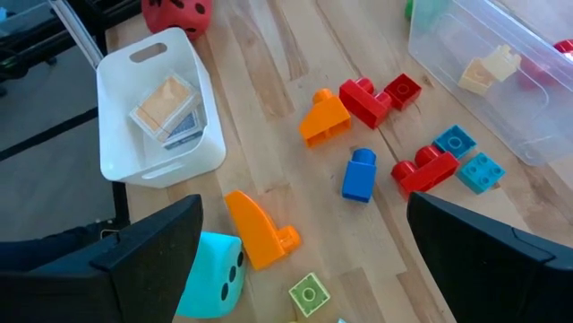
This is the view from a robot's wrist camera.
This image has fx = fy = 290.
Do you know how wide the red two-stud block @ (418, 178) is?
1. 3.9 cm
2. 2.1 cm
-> 1
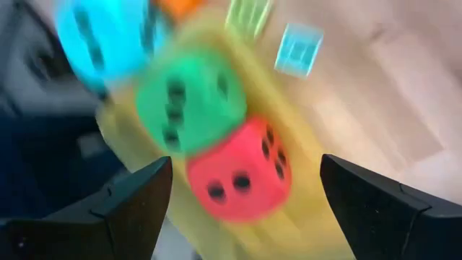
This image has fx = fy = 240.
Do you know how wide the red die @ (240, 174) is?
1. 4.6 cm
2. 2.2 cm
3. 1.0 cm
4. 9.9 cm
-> 4
